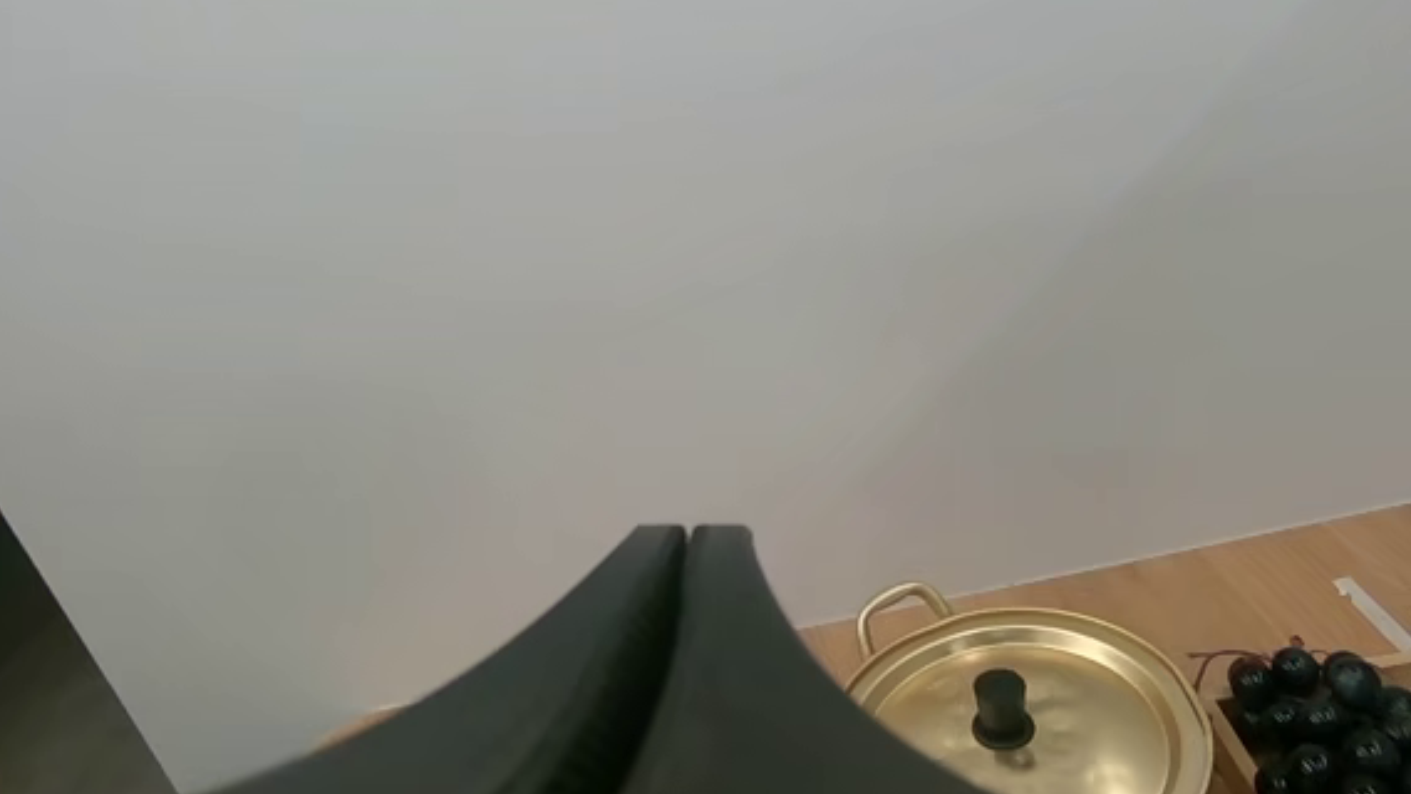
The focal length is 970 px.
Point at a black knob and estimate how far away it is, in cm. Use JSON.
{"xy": [1005, 725], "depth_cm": 41.5}
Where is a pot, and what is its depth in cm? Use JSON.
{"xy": [1050, 705], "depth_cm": 43.9}
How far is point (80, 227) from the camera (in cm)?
52.0
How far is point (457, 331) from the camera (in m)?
0.56
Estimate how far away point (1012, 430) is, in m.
0.60
